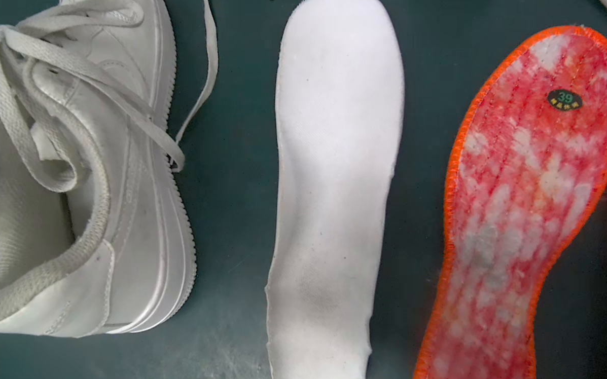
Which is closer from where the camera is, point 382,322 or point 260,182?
point 382,322

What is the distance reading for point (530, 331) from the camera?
0.610ft

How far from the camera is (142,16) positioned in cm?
22.5

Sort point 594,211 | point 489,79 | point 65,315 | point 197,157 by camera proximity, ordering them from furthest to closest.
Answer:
point 197,157
point 489,79
point 594,211
point 65,315

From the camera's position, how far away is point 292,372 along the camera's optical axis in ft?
0.633

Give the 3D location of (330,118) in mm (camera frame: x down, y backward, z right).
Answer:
(-41, -224, 16)

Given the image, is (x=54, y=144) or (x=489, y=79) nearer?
(x=54, y=144)

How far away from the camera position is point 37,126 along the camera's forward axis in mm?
170

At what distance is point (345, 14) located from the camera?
0.244 meters

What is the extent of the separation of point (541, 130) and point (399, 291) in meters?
0.117

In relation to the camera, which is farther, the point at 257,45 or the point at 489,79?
the point at 257,45

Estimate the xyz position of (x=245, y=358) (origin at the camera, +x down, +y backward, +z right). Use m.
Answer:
(0.103, -0.213, -0.038)

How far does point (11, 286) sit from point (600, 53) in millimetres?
334

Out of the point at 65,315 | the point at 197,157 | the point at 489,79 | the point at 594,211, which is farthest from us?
the point at 197,157

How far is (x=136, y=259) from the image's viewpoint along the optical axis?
17.5 cm

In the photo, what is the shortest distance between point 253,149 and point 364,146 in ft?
0.270

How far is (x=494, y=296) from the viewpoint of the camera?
0.189 meters

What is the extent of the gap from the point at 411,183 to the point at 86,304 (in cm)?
19.6

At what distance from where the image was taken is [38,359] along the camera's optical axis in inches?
9.28

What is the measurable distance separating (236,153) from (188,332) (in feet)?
0.408

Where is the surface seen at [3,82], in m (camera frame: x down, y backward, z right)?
(-0.049, -0.155, -0.146)

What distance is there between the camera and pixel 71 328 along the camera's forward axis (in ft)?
0.506

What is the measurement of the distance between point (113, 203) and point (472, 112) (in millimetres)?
214
